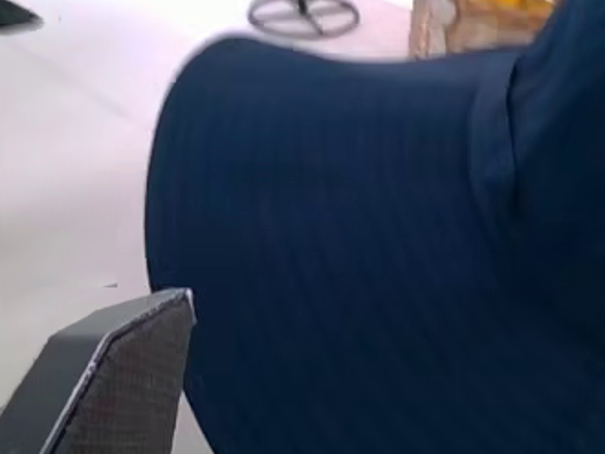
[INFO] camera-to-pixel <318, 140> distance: 0.209 m
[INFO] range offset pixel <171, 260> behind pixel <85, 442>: 0.104 m
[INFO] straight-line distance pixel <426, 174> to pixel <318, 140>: 0.033 m
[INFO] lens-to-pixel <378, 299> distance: 0.173 m
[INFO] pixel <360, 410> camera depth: 0.156 m
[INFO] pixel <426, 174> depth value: 0.208 m
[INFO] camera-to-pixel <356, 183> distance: 0.199 m
